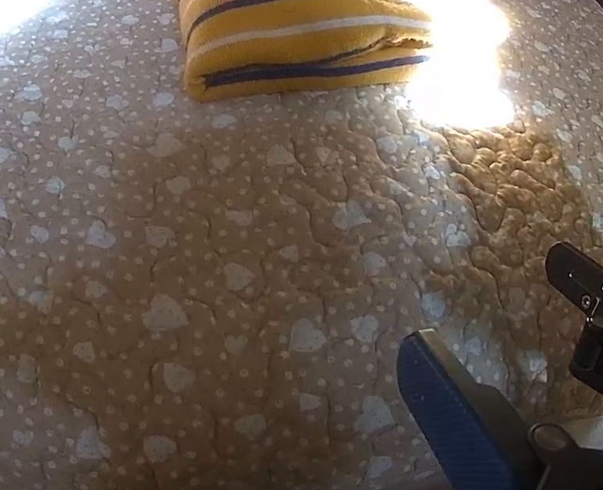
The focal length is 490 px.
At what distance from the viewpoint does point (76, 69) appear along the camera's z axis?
266 millimetres

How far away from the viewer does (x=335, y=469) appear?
178 mm

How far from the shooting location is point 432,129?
11.61 inches

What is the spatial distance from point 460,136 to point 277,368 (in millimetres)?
190

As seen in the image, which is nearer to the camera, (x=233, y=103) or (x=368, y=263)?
(x=368, y=263)

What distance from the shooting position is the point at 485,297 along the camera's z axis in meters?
0.23

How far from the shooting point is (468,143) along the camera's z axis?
0.29 m

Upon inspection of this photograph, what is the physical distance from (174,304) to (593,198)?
0.28 m

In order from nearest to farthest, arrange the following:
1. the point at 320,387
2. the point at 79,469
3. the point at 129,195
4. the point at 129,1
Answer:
the point at 79,469 < the point at 320,387 < the point at 129,195 < the point at 129,1

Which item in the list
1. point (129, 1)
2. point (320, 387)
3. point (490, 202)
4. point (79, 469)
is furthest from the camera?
point (129, 1)

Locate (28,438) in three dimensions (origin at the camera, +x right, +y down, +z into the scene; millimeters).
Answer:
(-101, 79, 156)

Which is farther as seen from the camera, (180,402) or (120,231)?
(120,231)

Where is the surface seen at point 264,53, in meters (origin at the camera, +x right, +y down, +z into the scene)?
(-0.019, -0.110, 0.264)

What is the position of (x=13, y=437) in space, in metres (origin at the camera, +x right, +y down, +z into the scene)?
(-0.107, 0.080, 0.155)

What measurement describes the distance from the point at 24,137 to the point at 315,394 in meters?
0.20

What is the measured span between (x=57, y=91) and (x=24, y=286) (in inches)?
5.28

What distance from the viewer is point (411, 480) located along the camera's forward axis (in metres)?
0.18

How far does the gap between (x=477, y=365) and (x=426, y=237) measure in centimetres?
7.2

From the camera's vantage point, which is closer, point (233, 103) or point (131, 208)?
point (131, 208)

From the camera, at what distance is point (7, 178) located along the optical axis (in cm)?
21.0

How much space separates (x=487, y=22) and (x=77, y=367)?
420 millimetres

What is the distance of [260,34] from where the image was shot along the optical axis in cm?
26.2

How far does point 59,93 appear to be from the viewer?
0.828ft
